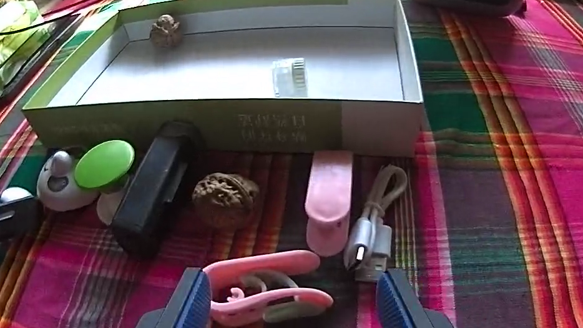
Q: The walnut @ 225,198 — how wide is it in reality? Answer in a sentence.
A: The width of the walnut @ 225,198 is 2.7 centimetres.
Q: Say the depth of the pink clip @ 225,275. Answer in a sentence.
A: Looking through the camera, the pink clip @ 225,275 is about 14.0 centimetres away.
Q: From the walnut @ 225,198, how far is the pink clip @ 225,275? Answer in a sentence.
A: The vector from the walnut @ 225,198 to the pink clip @ 225,275 has a length of 3.3 centimetres.
